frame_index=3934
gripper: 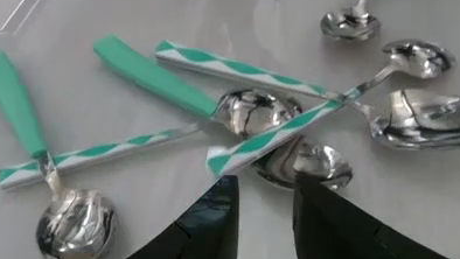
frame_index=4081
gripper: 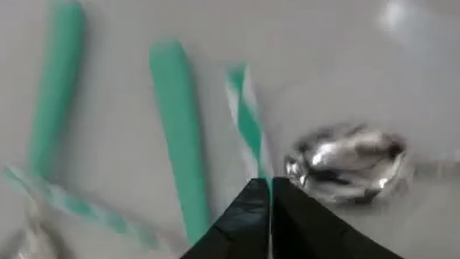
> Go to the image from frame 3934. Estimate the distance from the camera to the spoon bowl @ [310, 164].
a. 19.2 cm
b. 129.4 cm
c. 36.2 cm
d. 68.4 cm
a
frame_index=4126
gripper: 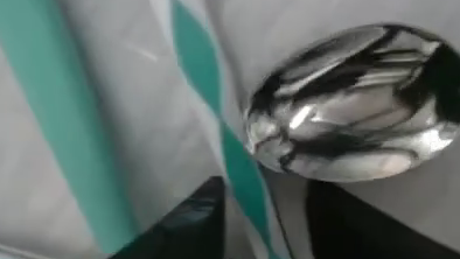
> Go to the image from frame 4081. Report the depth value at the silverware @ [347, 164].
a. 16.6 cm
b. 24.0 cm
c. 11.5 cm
a
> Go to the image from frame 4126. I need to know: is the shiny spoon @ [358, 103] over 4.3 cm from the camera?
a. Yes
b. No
a
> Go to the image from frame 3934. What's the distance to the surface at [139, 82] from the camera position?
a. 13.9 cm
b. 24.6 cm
b
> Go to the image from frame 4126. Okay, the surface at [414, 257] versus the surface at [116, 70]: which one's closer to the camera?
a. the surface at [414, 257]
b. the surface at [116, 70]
a
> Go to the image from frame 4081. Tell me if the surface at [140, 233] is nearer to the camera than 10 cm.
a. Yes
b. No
b
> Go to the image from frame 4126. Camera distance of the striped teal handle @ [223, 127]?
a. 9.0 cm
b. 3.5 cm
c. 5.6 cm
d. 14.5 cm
a
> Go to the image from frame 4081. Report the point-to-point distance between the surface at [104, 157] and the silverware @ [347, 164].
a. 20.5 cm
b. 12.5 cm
b
